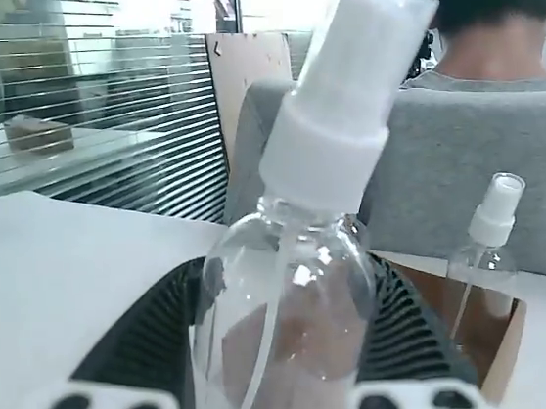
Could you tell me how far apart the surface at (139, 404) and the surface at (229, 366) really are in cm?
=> 3.4 centimetres.
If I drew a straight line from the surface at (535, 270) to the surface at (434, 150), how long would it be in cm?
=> 15.9 centimetres.
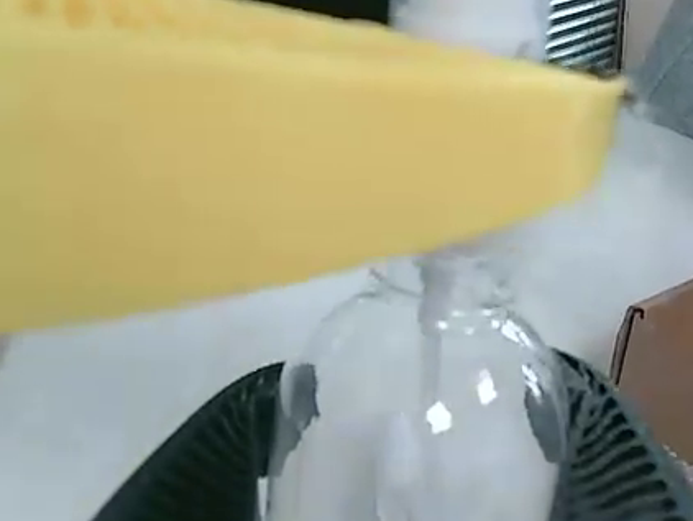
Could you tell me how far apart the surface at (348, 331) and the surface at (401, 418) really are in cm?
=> 1.5 centimetres.
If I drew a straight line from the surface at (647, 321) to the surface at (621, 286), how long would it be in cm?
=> 9.9 centimetres.
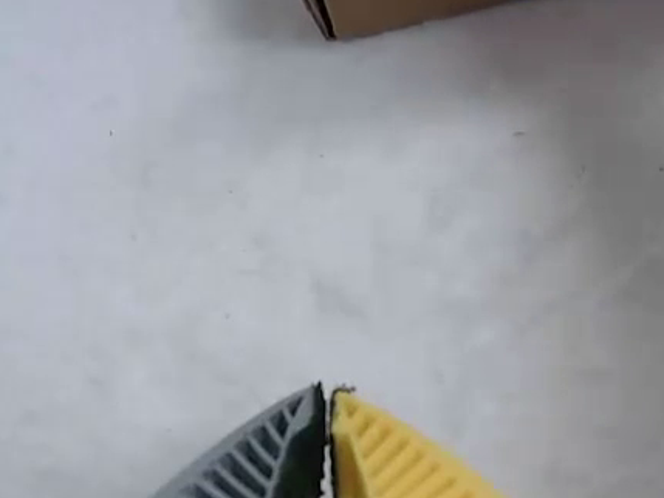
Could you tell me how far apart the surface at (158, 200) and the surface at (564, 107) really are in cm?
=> 11.6 centimetres.
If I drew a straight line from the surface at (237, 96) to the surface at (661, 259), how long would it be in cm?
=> 12.8 centimetres.
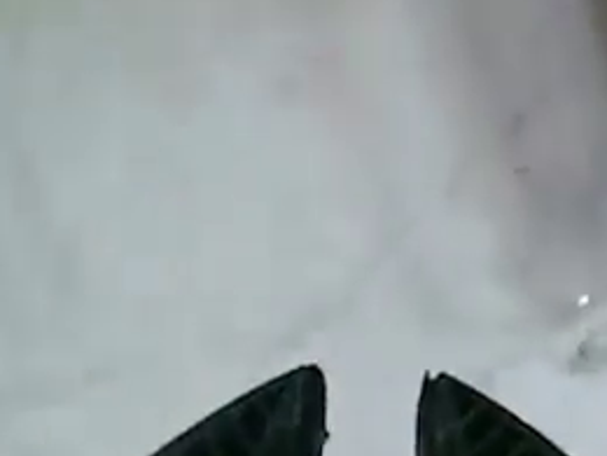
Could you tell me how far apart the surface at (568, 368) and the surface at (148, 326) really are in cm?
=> 9.1 centimetres.
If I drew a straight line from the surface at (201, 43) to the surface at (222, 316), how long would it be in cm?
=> 5.5 centimetres.
